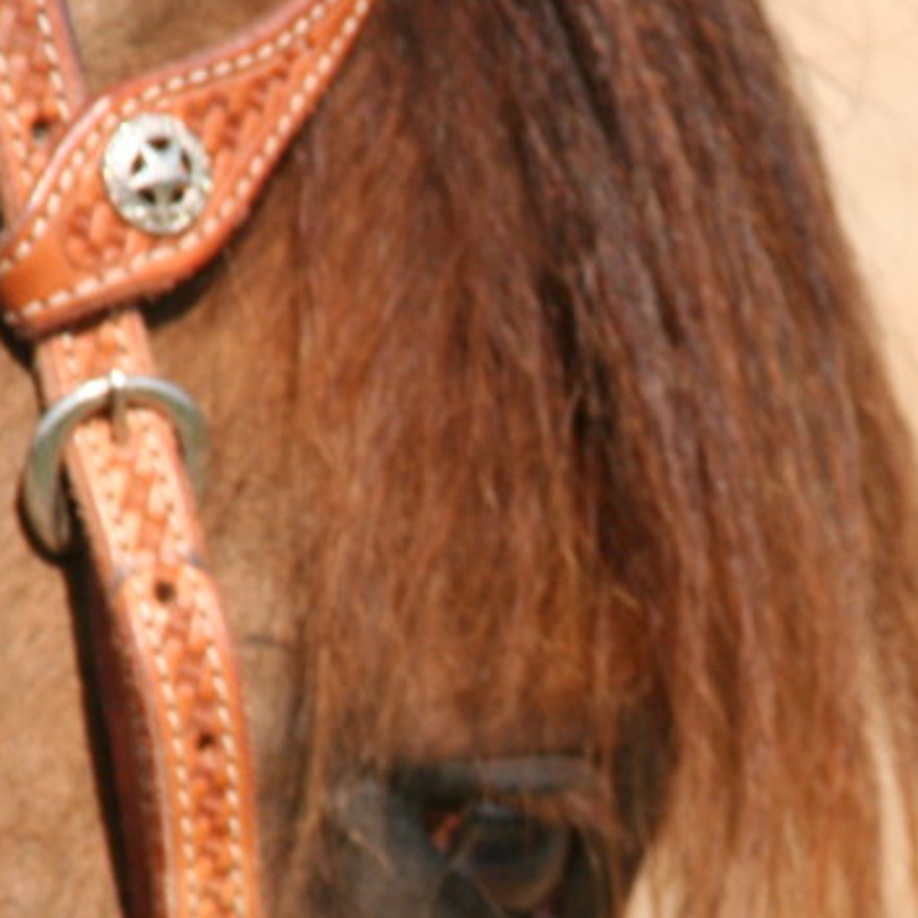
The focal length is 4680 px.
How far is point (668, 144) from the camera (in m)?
0.65
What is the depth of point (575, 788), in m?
0.66
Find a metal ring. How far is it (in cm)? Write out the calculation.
Position in the image: (66, 421)
Opposite edges: (19, 504), (183, 392)
Size in pixels = √((183 - 19)² + (504 - 392)²) = 199 px
Actual size ≈ 2.6 cm
Distance from the camera = focal length · actual size / size in pixels = 4680 · 2.6 / 199 = 61.1 cm
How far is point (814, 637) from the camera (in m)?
0.66
